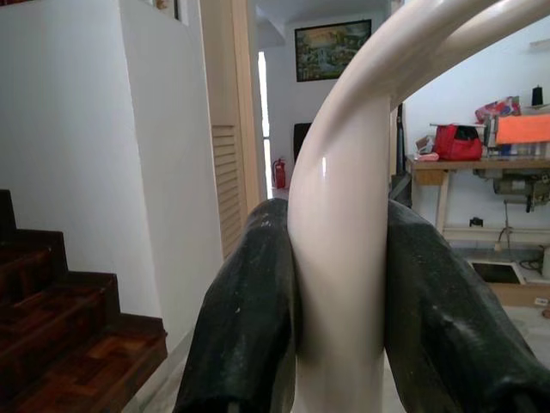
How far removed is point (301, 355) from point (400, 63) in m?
0.062

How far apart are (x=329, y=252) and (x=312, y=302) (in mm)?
12

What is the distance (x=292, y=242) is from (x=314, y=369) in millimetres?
28

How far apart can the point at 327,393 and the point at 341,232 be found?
0.037 metres

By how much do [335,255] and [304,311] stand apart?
0.58 inches

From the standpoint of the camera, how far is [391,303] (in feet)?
0.219

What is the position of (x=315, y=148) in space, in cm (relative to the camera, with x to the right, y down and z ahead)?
(0.8, -1.0, 6.6)

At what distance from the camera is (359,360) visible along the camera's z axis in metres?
0.071

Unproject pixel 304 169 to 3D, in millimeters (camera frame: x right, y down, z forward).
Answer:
(6, -6, 69)

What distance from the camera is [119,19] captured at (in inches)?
38.57

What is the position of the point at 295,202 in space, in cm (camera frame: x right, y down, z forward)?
(0.4, 0.0, 7.0)

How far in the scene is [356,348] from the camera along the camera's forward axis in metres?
0.071

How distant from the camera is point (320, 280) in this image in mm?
68

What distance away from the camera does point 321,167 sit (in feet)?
0.217

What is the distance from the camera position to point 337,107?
0.063 metres

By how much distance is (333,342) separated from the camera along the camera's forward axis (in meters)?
0.070

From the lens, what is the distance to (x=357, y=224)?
6.6 cm
